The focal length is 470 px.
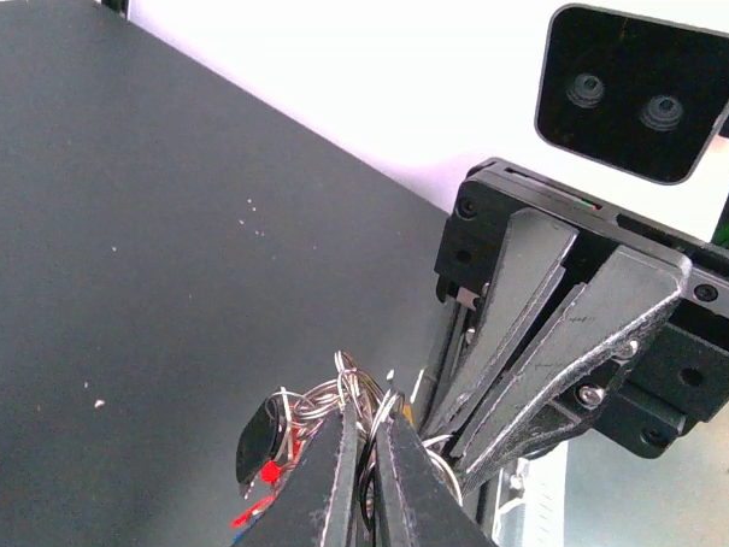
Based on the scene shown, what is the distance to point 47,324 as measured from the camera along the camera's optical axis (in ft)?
1.183

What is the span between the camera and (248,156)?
610mm

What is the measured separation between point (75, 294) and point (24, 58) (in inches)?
14.04

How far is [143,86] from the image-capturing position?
0.615m

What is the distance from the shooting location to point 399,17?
25.79 inches

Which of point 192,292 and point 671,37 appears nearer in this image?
point 671,37

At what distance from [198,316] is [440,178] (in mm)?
482

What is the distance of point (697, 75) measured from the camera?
99mm

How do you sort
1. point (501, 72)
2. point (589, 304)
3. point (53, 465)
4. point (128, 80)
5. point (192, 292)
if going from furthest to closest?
point (501, 72)
point (128, 80)
point (192, 292)
point (53, 465)
point (589, 304)

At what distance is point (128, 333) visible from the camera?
0.384m

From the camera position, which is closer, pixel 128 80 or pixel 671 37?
pixel 671 37

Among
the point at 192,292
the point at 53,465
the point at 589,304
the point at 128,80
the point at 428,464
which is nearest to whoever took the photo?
the point at 428,464

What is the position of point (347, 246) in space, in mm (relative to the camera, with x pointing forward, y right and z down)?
(573, -20, -33)

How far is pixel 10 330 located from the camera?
1.134ft

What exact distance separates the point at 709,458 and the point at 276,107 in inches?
31.52

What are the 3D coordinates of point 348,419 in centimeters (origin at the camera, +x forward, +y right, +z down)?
(8.5, -0.3, 2.6)

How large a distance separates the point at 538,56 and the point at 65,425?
66.3 cm

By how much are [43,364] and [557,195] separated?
362mm

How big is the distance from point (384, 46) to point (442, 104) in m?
0.118

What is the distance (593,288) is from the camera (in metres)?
0.123

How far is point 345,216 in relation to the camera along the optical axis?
0.610 m

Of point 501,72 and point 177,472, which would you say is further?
point 501,72

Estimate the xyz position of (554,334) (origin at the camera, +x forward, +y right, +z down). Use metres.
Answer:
(0.117, 0.047, 0.015)
